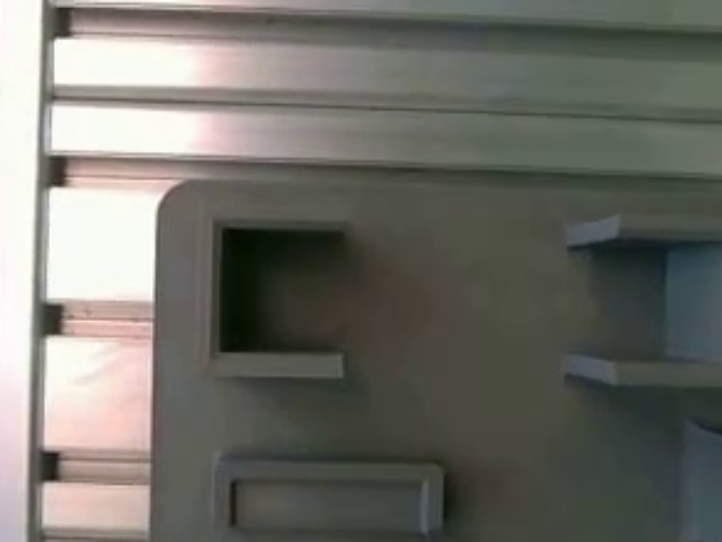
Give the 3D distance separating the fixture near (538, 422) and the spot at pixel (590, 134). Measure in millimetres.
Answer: 79mm
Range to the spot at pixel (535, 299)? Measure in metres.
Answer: 0.262m
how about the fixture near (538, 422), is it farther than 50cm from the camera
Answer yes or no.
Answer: No
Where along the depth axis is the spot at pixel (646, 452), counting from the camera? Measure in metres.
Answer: 0.264m
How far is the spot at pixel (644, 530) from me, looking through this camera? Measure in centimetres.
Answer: 26.4cm
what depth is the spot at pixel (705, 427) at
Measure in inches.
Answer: 10.4in
